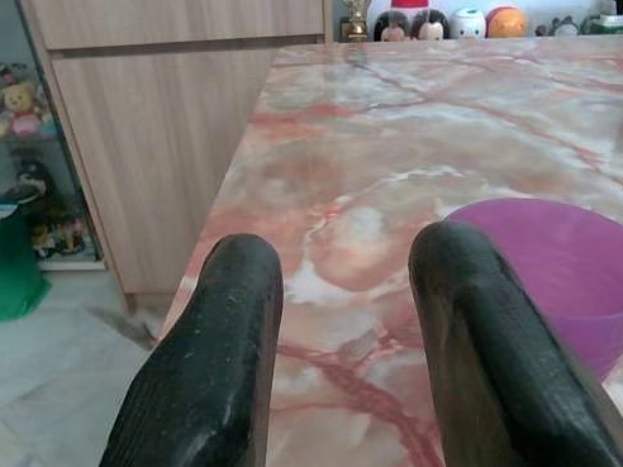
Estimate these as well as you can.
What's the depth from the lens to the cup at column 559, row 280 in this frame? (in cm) 20.8 cm
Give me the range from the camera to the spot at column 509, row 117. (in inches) 20.9 in
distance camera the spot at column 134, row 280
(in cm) 133.1 cm
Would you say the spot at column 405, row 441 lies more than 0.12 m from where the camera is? Yes
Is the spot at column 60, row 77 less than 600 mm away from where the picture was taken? No
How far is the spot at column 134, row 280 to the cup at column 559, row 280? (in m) 1.258 m
